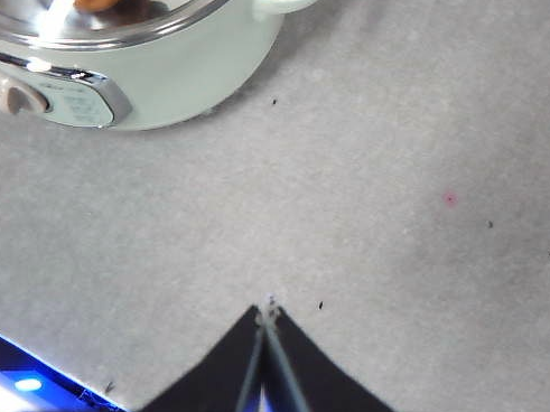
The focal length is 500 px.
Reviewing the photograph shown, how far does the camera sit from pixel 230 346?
102mm

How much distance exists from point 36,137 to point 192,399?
36.7 cm

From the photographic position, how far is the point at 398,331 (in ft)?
1.256

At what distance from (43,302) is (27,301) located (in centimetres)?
1.1

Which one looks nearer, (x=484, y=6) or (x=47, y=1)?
(x=47, y=1)

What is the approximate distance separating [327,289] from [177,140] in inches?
6.56

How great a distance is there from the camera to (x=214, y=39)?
0.301m

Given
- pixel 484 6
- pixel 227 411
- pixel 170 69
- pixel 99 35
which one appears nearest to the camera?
pixel 227 411

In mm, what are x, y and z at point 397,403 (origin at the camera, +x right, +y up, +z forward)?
(90, -146, 372)

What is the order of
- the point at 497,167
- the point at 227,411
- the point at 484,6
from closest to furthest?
the point at 227,411 → the point at 497,167 → the point at 484,6

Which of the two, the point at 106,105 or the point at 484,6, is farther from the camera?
the point at 484,6

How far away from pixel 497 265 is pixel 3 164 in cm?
39.1

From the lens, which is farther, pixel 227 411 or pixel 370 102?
pixel 370 102

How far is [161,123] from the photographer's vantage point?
359 millimetres

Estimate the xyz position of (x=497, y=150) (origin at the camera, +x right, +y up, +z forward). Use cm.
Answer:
(18.2, 4.5, 41.8)

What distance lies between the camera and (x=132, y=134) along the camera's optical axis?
401mm

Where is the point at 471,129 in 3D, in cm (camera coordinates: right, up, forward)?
(16.1, 6.3, 42.1)

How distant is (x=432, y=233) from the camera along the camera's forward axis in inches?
15.77

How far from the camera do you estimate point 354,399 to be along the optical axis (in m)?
0.084

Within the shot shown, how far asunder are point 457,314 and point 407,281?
4.5cm

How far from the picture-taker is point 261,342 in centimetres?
10.7

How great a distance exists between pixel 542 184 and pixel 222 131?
0.263m

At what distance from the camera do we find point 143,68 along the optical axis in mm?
293
